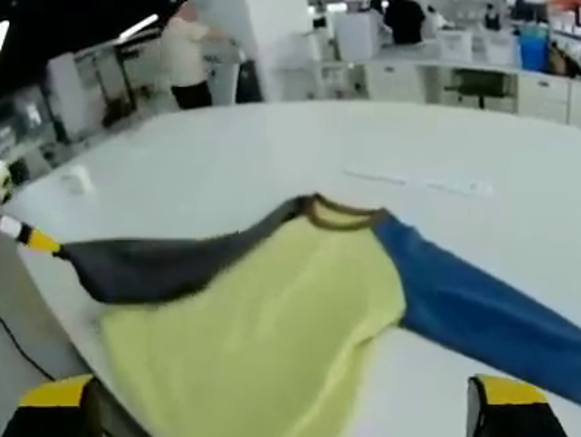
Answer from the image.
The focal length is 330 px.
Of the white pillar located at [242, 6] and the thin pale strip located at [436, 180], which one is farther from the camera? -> The white pillar
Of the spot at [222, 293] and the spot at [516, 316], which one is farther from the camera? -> The spot at [222, 293]
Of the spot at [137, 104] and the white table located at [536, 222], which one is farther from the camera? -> The spot at [137, 104]
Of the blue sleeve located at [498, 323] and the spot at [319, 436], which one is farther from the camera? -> The blue sleeve located at [498, 323]
